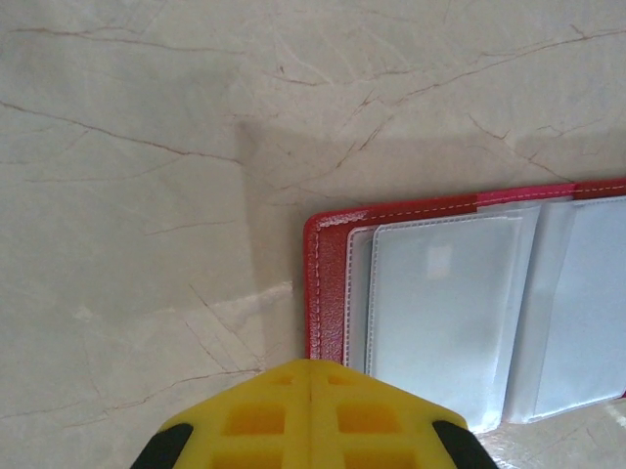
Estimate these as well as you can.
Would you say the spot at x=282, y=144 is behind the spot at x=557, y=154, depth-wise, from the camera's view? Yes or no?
no

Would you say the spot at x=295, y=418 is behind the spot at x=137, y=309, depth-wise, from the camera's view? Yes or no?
no

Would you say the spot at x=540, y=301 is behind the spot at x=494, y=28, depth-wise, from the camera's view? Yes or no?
yes

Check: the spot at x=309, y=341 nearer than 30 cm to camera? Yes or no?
yes

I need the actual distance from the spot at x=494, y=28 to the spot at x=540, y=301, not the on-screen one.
approx. 9.4 cm

